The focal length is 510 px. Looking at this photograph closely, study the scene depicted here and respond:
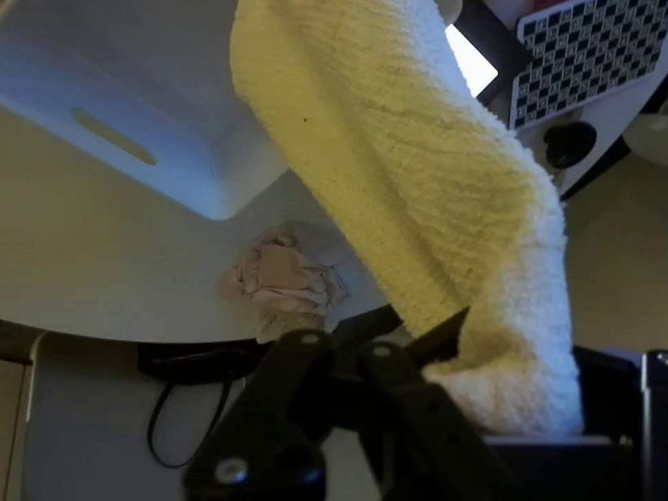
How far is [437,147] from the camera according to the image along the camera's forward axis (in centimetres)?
15.1

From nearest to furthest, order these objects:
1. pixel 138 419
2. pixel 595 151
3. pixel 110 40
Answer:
pixel 110 40 → pixel 595 151 → pixel 138 419

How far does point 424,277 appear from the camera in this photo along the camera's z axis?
166mm

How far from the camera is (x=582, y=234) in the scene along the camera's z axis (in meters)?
1.825

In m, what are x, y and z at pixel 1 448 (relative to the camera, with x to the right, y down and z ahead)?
(-0.996, 0.598, 1.629)

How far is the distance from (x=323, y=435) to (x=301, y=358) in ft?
0.060

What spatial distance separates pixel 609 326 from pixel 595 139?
107.2 cm

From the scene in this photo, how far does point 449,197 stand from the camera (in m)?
0.150

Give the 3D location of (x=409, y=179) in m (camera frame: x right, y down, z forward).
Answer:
(0.024, -0.022, 0.157)

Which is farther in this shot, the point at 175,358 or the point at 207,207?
the point at 175,358

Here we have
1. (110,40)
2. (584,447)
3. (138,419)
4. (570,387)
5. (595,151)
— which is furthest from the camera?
(138,419)

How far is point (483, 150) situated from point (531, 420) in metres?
0.075

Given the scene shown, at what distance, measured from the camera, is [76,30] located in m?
0.587

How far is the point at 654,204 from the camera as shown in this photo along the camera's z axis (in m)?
1.676

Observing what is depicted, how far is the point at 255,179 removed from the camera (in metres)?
0.623

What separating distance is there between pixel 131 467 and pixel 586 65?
1157mm

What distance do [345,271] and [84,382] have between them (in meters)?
0.588

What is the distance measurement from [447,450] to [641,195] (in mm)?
1959

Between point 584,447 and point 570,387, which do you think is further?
point 570,387

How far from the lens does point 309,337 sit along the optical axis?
0.420 feet

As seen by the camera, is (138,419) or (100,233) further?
(138,419)

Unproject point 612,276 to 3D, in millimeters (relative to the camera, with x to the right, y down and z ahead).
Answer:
(980, 92, 1718)

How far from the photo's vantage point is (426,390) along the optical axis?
0.100 m
